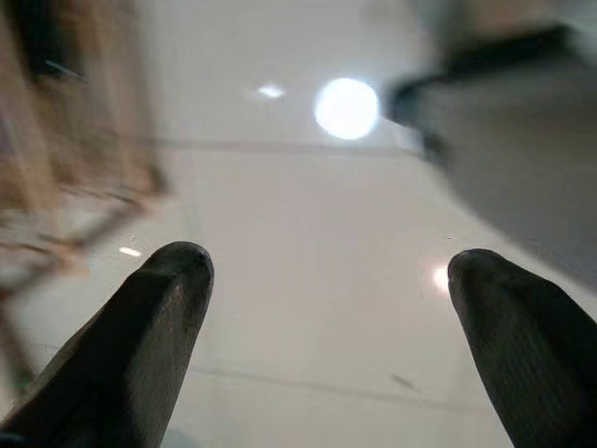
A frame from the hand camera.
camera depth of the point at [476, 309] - 9cm
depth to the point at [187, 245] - 10cm
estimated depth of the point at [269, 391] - 87cm
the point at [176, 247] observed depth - 9cm
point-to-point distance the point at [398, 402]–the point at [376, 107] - 64cm
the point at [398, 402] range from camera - 84cm
